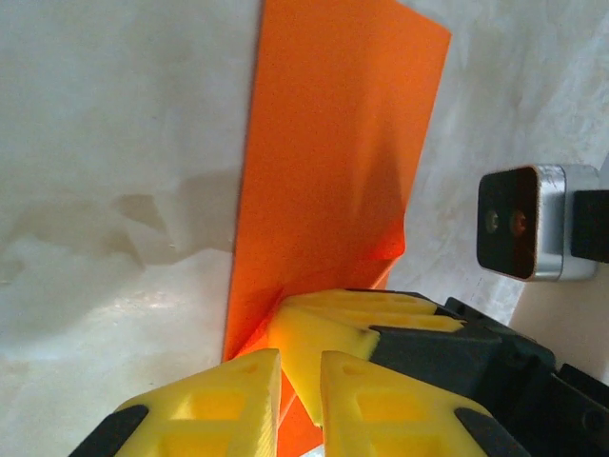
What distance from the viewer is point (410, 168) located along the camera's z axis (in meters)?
0.17

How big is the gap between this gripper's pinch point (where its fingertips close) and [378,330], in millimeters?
29

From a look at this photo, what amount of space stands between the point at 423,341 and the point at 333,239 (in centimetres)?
5.6

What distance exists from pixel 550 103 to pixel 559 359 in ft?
0.73

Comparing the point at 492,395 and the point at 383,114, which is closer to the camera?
the point at 492,395

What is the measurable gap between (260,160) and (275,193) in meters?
0.01

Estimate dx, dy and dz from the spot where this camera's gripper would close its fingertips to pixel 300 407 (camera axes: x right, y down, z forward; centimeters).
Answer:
(0.0, 4.7, 7.9)

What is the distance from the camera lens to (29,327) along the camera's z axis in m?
0.09

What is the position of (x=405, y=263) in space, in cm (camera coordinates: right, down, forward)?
(5.8, 1.7, 20.3)

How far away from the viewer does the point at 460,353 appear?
11.0cm

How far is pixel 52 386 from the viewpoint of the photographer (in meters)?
0.09

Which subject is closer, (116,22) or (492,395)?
(116,22)

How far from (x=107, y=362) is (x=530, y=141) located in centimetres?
29.8

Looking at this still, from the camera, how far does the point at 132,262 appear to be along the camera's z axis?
97 millimetres

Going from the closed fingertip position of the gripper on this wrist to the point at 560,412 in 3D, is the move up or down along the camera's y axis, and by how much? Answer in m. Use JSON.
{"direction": "down", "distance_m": 0.019}

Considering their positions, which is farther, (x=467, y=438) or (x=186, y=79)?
(x=186, y=79)

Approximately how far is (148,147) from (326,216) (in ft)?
0.24

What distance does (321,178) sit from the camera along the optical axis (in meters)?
0.13

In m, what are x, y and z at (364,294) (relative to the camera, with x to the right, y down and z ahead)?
(0.028, 0.026, 0.157)

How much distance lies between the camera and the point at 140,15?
3.10 inches

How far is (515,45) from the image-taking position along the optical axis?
0.20m

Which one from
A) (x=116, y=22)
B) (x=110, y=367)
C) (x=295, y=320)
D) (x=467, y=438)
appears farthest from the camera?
(x=295, y=320)

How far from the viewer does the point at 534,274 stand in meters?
0.13

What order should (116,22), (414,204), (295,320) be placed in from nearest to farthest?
1. (116,22)
2. (295,320)
3. (414,204)

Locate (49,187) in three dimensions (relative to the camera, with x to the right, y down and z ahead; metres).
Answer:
(-0.053, -0.009, 0.079)

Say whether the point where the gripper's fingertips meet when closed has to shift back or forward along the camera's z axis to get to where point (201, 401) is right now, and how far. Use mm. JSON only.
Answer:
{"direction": "back", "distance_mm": 23}

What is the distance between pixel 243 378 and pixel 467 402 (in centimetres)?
4.2
